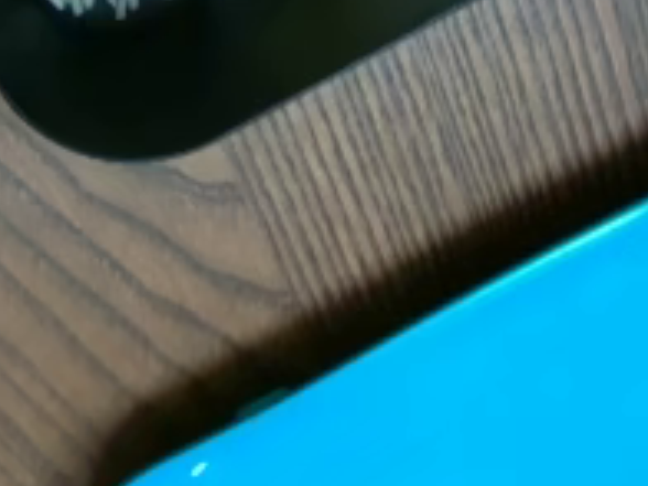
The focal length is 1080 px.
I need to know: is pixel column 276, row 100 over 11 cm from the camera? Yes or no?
yes

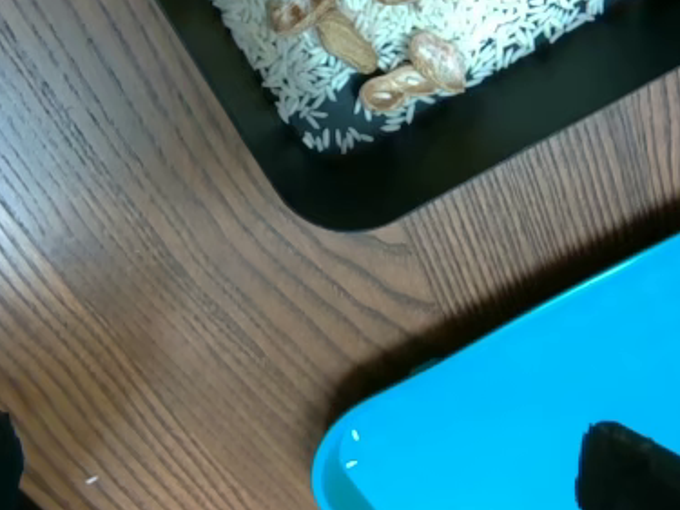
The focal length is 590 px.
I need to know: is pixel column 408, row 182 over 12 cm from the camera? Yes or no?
yes

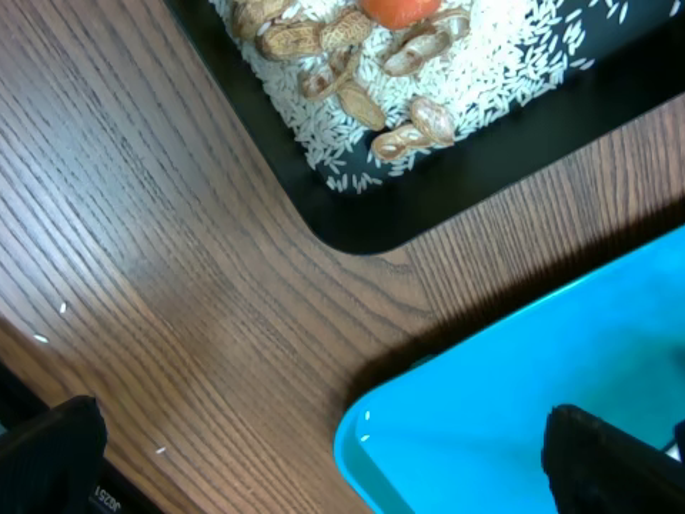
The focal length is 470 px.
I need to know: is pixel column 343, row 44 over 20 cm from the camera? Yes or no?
no

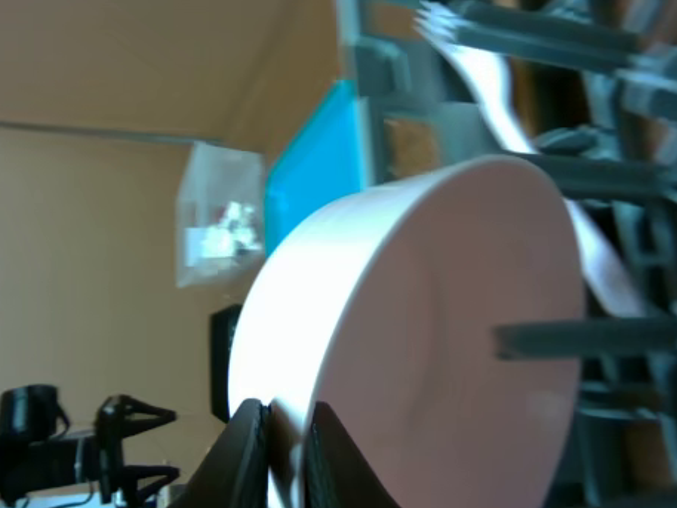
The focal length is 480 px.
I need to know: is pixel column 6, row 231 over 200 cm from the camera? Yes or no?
no

